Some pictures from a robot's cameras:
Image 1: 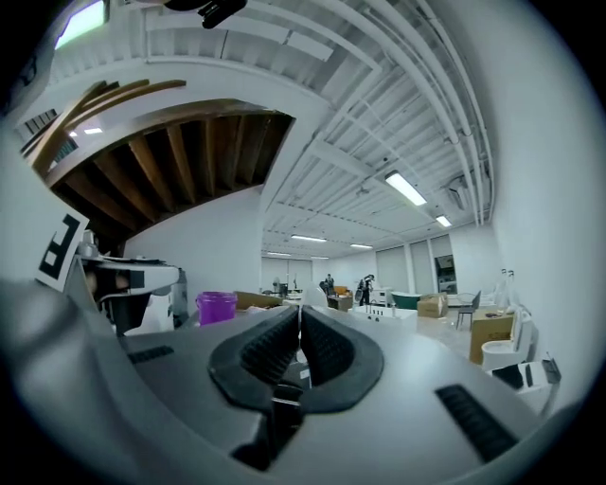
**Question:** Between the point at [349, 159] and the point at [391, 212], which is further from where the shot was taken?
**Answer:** The point at [391, 212]

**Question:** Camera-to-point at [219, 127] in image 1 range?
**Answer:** 0.92m

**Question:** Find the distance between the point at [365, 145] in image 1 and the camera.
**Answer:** 1.52m

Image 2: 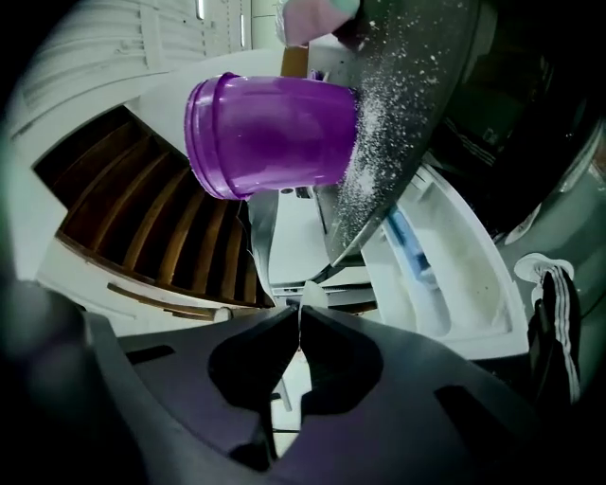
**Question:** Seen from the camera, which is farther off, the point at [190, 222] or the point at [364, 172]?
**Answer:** The point at [190, 222]

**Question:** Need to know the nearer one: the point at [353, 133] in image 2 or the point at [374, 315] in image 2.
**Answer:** The point at [353, 133] in image 2

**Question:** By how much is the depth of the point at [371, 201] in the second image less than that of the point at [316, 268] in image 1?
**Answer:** 5.97m

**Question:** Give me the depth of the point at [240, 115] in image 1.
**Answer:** 0.86m

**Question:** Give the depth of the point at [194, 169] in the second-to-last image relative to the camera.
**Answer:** 1.18m

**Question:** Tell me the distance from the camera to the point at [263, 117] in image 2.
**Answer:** 0.11m

